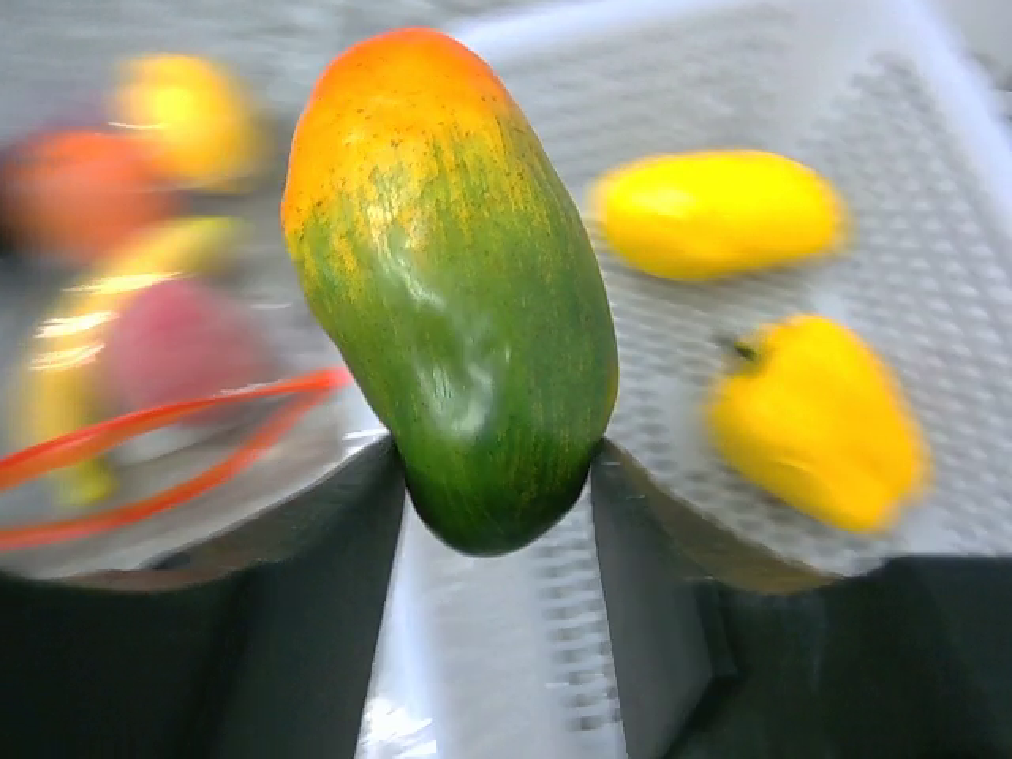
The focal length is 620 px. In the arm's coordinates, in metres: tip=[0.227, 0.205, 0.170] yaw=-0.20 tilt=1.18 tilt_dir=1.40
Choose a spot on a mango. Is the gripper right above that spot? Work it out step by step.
Mango: pixel (459, 301)
Going straight down, the gripper lands at: (496, 453)
Offset right in the picture: about -0.001 m
Offset up in the picture: about 0.018 m
Picture right, in the arm's axes = (cos(yaw), sin(yaw)) = (cos(-0.20), sin(-0.20)) = (0.980, -0.199)
Picture up, in the arm's axes = (-sin(yaw), cos(yaw)) = (0.199, 0.980)
Move = offset right * picture right + offset up * picture up = -0.001 * (0.980, -0.199) + 0.018 * (0.199, 0.980) = (0.003, 0.018) m
Target = tip + move = (0.227, 0.205) + (0.003, 0.018) = (0.230, 0.223) m
Distance to move = sqrt(0.003^2 + 0.018^2) = 0.018 m
Lined up (within 0.02 m)? 0.018 < 0.02, so yes
